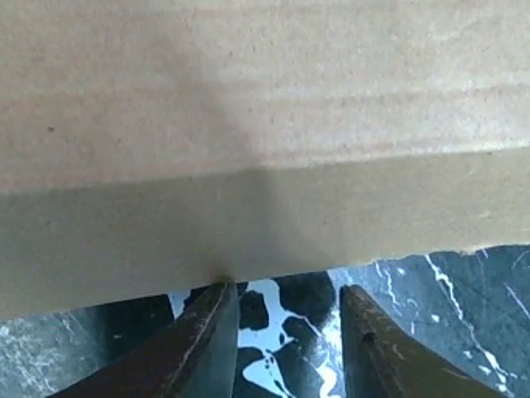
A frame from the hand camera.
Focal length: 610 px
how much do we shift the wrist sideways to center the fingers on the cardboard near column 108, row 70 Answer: 0.027 metres to the left
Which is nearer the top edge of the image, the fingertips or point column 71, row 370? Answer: the fingertips
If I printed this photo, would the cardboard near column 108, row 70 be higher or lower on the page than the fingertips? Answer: higher
